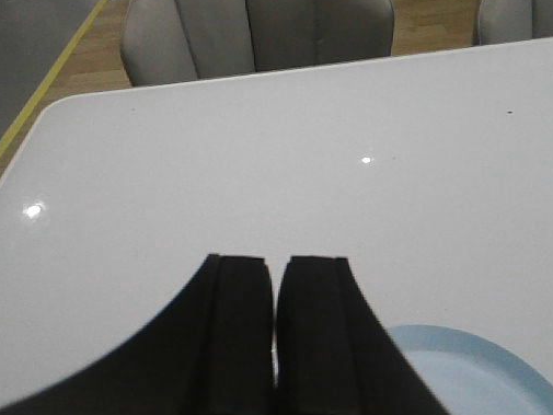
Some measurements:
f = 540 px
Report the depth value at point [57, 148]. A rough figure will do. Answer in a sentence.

Its depth is about 0.70 m.

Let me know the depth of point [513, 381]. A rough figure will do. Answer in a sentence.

Point [513, 381] sits about 0.39 m away.

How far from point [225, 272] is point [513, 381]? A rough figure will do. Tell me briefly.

Somewhere around 0.35 m.

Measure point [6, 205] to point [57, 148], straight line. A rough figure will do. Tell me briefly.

~0.11 m

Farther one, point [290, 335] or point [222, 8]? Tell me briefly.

Probably point [222, 8].

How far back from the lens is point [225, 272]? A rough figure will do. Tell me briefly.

About 0.11 m from the camera.

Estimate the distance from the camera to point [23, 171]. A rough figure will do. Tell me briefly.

Close to 0.67 m.

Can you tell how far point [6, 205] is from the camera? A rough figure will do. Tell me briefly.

Depth: 0.62 m.

